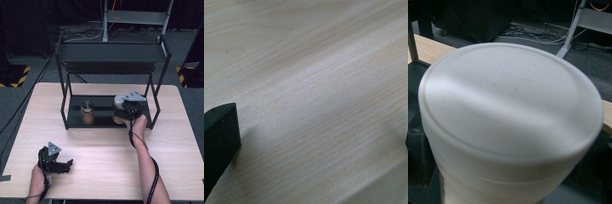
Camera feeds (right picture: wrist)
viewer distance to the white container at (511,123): 5.6 cm
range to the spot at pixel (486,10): 163.4 cm
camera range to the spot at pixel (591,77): 177.6 cm
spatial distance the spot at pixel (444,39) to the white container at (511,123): 208.6 cm
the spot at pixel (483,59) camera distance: 7.7 cm
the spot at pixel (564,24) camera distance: 225.0 cm
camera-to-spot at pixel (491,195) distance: 6.1 cm
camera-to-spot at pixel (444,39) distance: 190.0 cm
